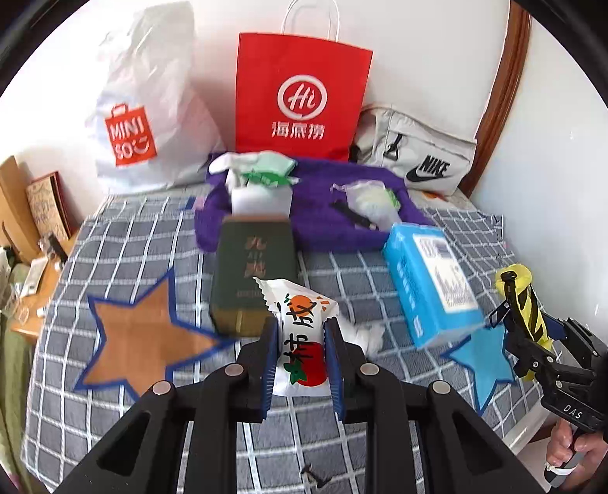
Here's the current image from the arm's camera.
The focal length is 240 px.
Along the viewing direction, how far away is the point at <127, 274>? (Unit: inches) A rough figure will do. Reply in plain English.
Seen from the camera, the point at <127, 274> lies at a depth of 10 in.

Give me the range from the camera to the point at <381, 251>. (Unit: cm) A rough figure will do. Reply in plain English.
Looking through the camera, the point at <381, 251> is about 34 cm away.

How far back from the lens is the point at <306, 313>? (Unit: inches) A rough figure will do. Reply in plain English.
The depth of the point at <306, 313> is 5 in.

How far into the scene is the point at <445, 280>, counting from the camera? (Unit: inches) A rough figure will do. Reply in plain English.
The point at <445, 280> appears at a camera distance of 10 in.

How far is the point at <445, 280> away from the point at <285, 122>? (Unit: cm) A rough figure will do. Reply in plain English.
The point at <285, 122> lies at a distance from the point at <445, 280> of about 36 cm.

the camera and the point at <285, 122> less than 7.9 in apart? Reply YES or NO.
NO

